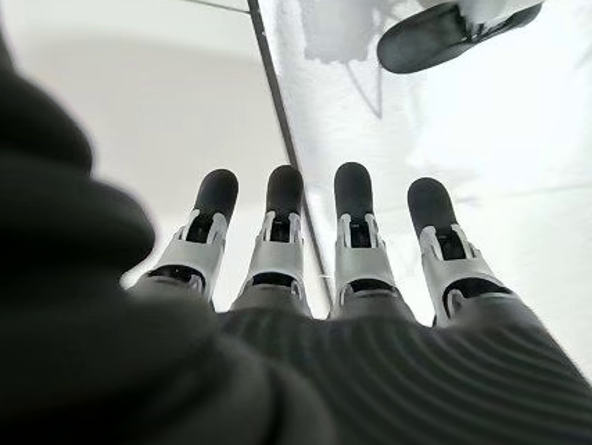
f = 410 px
- Next: pixel 521,183 or pixel 207,93, which is closer to the camera?
Options: pixel 207,93 | pixel 521,183
- pixel 207,93
- Let me know the depth of pixel 315,164.
Options: 602 mm | 364 mm
- 602 mm
- From this vantage point, how far off is pixel 147,42?
Options: 317 mm | 1240 mm | 627 mm
- 317 mm
